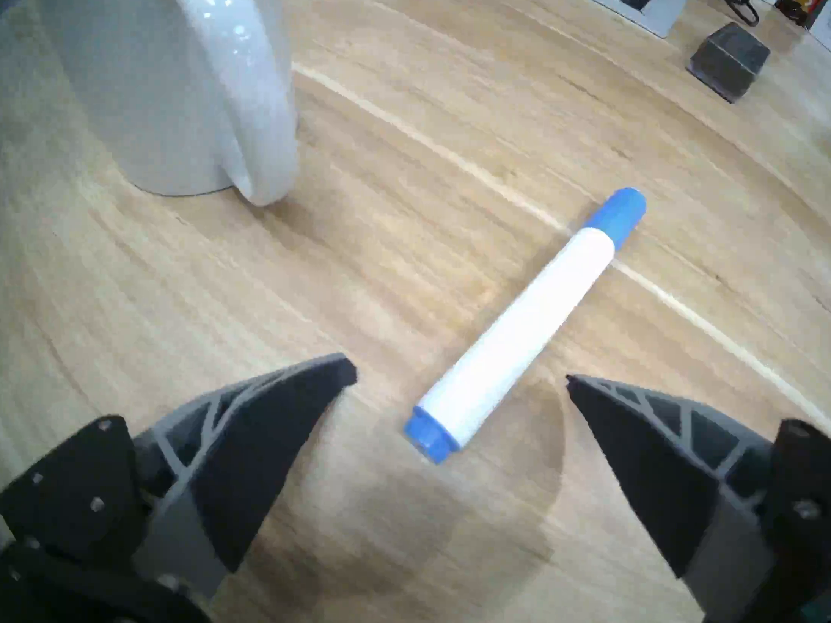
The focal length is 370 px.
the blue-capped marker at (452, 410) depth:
9.8 cm.
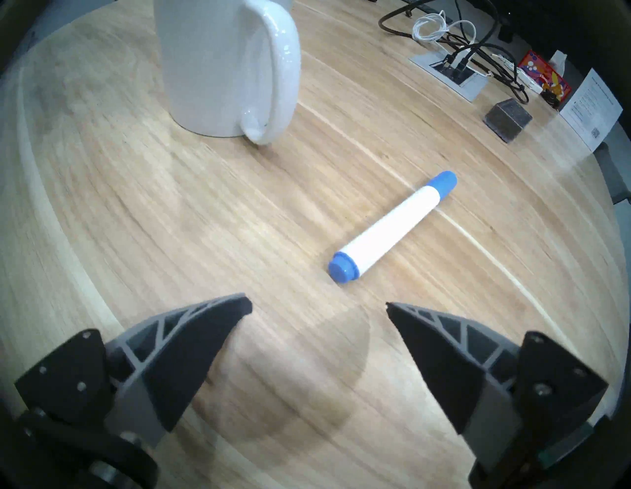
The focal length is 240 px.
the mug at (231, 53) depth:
11.0 cm.
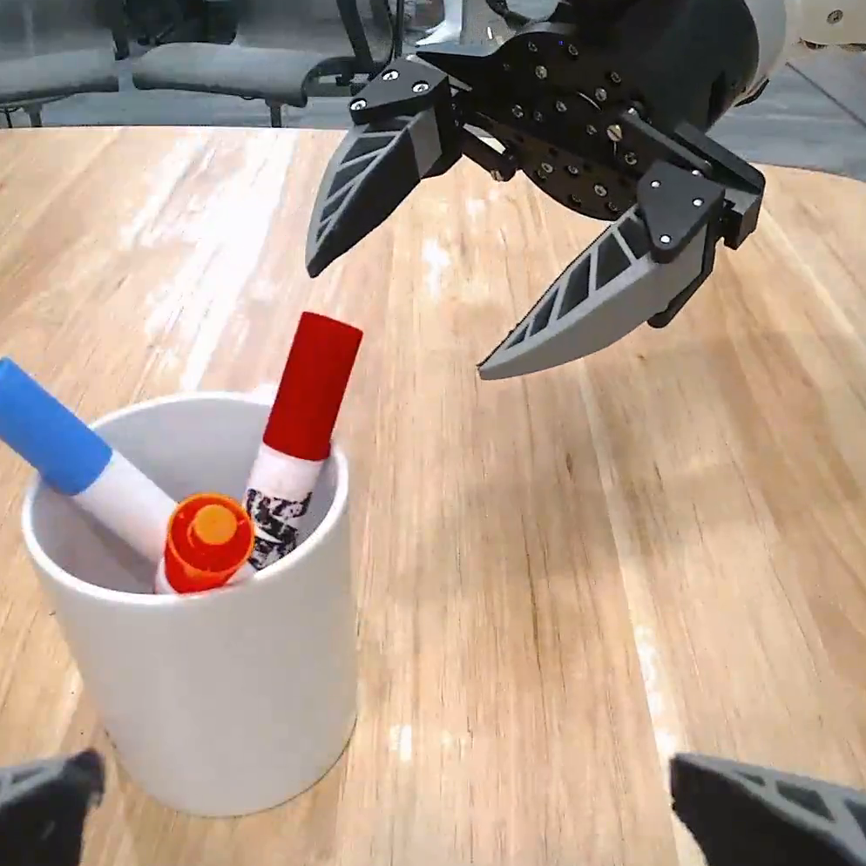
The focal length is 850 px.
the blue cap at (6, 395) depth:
17.8 cm.
